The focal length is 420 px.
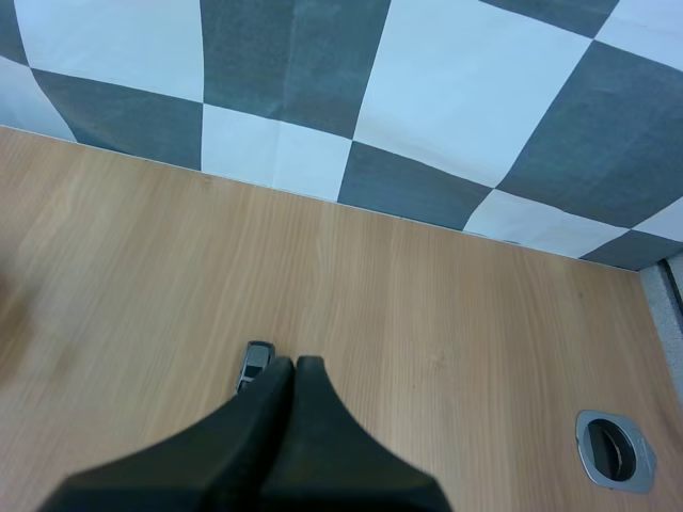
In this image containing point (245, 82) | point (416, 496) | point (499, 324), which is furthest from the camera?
point (499, 324)

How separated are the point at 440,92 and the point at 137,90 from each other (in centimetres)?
29.2

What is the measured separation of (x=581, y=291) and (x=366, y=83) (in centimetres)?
34.8

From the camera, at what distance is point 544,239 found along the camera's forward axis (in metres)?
0.488

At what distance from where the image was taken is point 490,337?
433mm

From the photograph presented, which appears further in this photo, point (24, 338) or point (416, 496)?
point (24, 338)

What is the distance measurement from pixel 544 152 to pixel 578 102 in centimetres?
5.2

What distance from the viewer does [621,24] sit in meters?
0.299

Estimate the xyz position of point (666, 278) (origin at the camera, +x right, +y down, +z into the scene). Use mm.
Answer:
(383, 22, 487)

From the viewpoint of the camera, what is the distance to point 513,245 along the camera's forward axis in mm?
501

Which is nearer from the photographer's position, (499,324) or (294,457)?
(294,457)

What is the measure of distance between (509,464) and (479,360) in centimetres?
9.7

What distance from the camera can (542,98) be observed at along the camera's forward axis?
0.351 m

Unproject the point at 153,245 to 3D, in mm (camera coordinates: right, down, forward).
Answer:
(-186, -14, 401)

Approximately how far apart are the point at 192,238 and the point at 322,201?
0.147 metres

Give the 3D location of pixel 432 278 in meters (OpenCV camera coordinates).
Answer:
(0.097, 0.020, 0.453)

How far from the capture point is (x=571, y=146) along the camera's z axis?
0.377 meters

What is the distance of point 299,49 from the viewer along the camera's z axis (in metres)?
0.361

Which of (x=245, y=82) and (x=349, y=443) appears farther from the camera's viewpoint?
(x=245, y=82)

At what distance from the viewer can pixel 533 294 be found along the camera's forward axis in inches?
18.57

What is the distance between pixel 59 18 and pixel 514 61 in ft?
1.292

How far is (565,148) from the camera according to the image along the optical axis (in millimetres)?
380

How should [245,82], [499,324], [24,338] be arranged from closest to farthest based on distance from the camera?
[24,338] → [245,82] → [499,324]
